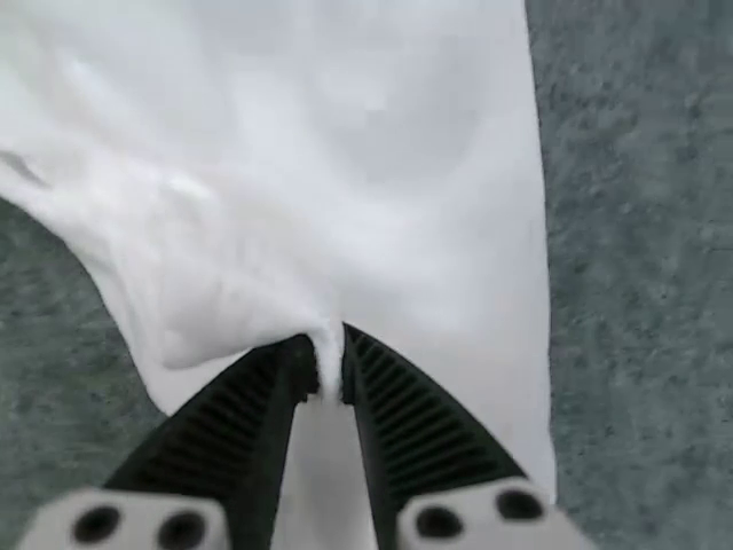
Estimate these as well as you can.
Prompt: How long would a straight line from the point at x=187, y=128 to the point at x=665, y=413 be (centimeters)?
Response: 18.8

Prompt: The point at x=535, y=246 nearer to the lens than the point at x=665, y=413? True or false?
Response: True

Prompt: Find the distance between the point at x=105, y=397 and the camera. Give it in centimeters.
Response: 15.1

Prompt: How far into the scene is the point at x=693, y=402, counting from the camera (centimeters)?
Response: 19.2

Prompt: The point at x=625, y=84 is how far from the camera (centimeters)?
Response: 14.4

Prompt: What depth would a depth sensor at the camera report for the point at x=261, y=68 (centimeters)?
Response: 12.5

